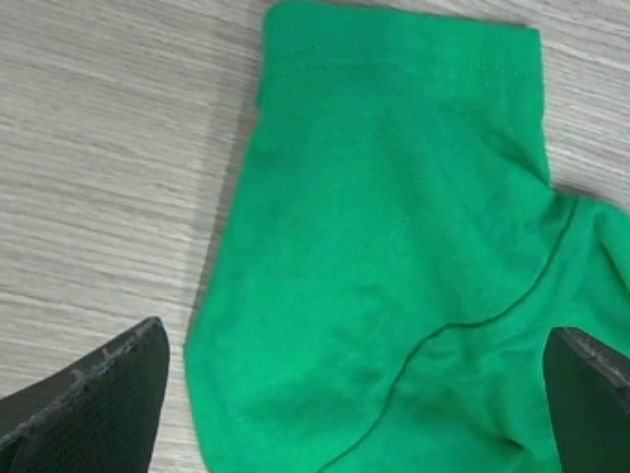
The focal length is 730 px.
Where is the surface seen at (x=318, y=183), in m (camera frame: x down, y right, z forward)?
(-0.018, 0.002, 0.246)

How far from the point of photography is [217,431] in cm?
26.6

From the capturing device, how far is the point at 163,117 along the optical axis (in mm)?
248

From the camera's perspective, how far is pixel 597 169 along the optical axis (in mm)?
273

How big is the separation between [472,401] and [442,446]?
0.026 metres

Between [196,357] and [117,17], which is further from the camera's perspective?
[196,357]

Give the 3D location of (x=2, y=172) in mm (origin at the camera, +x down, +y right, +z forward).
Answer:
(-21, -102, 247)

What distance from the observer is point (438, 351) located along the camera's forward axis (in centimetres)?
27.9

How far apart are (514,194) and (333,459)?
4.59 inches

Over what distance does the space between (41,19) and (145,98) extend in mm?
38

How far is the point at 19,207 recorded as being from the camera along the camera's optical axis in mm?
252

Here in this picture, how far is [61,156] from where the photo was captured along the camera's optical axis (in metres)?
0.248

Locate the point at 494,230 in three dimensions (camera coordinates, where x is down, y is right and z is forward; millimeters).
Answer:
(-2, 66, 262)

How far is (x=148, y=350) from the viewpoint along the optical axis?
13.6cm

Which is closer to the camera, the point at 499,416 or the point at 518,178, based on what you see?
the point at 518,178

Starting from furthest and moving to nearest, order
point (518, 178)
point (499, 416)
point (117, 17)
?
point (499, 416), point (518, 178), point (117, 17)

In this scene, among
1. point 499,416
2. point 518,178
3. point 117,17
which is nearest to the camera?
point 117,17

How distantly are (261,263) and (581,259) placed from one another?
4.82 inches

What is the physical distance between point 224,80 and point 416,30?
6.7cm

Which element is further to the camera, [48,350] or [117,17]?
[48,350]

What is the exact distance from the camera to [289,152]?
0.798 feet

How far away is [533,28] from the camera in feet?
0.818

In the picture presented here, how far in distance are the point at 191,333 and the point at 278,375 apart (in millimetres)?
35
